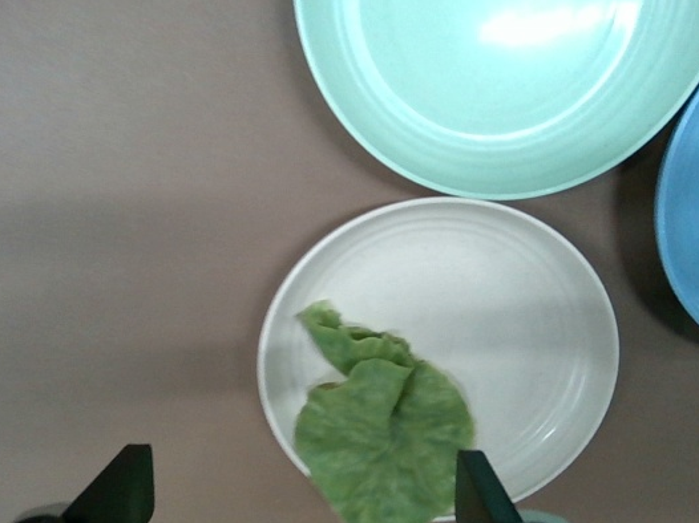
<question>From the camera's point of view, is the point at <611, 408> more than 0.5 m away?</question>
<answer>no</answer>
<question>What distance is the point at <510, 185> from the camera at?</question>
<answer>It's roughly 0.26 m from the lens.</answer>
<question>The point at <59, 461> closer than the point at <106, 141>?</question>
<answer>no</answer>
<question>What's the distance to the point at <568, 304> from the camera position?</question>
<answer>0.29 m or so.</answer>
<question>The point at <0, 235> is less than 0.62 m from camera, true?</question>
<answer>yes</answer>
<question>Find the distance between the point at <89, 260> and the camera.</question>
<answer>It's about 0.29 m away.</answer>
